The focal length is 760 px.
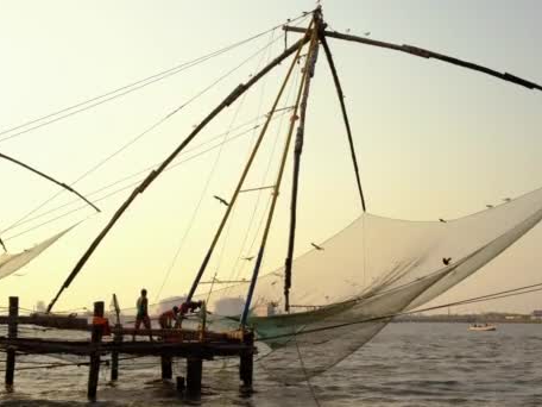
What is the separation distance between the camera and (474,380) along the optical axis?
33345 mm

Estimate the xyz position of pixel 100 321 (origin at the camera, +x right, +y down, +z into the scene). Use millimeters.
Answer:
(-4308, 2991, 19340)

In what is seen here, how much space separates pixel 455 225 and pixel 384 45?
4538 mm

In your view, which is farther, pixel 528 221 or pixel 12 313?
pixel 12 313

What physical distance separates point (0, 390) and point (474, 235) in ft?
56.1

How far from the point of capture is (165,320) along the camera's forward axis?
22128 millimetres

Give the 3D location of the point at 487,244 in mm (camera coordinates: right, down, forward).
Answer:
(3995, 756, 13852)

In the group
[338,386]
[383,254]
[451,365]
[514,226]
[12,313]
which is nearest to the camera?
[514,226]

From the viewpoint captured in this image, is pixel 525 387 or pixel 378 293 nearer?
pixel 378 293

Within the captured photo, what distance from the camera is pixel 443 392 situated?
28270 mm

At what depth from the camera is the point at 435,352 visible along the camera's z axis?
60.6 metres

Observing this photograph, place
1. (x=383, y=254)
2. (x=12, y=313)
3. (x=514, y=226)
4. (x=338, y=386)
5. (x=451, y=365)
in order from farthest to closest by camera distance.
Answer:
1. (x=451, y=365)
2. (x=338, y=386)
3. (x=12, y=313)
4. (x=383, y=254)
5. (x=514, y=226)

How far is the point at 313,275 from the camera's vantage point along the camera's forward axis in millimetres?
17665

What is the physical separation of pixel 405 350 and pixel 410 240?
164 ft

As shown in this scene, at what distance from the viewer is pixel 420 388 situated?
96.4 feet

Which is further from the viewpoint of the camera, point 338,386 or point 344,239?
point 338,386

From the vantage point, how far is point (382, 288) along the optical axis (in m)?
14.9

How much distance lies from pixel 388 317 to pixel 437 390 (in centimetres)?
1511

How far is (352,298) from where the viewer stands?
1569 centimetres

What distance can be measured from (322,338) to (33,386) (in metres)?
15.3

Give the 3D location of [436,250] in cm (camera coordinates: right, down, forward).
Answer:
(329, 93, 1494)

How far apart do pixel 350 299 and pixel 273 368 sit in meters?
3.79

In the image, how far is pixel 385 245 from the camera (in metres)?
16.9
